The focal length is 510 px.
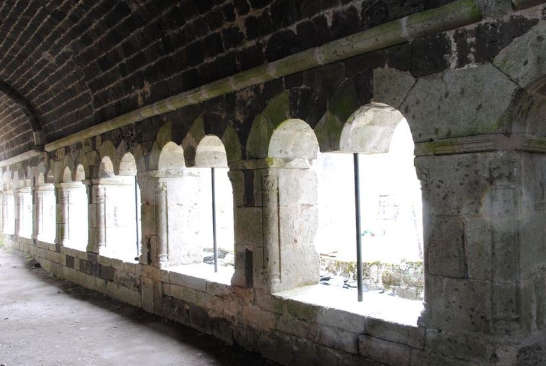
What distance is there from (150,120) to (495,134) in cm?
440

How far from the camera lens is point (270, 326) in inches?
169

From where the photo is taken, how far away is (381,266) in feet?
19.9

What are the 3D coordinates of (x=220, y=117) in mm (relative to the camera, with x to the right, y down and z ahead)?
(-518, -644, 4945)

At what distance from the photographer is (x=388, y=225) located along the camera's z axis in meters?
10.5

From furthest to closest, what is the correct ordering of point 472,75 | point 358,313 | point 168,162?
1. point 168,162
2. point 358,313
3. point 472,75

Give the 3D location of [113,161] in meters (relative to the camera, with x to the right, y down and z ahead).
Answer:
(-2.33, -0.31, 7.33)

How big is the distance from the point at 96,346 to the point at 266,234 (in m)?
2.20

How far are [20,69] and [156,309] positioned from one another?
568 cm

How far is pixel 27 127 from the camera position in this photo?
1113cm

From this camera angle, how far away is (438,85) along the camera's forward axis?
303 cm

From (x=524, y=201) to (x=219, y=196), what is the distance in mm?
8539

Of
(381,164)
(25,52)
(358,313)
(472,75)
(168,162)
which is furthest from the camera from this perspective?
(381,164)

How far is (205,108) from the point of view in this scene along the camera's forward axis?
516 centimetres

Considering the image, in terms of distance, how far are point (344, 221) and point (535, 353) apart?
26.3 ft

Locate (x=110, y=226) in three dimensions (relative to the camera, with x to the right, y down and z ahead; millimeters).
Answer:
(-2549, 692, 7929)

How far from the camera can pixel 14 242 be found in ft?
44.0

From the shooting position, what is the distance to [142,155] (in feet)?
21.0

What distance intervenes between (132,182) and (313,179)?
4.48m

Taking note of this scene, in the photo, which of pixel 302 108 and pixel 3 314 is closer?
pixel 302 108

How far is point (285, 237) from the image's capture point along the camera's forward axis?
435 centimetres

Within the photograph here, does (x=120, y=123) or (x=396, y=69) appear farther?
(x=120, y=123)

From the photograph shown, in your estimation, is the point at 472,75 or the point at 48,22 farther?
the point at 48,22
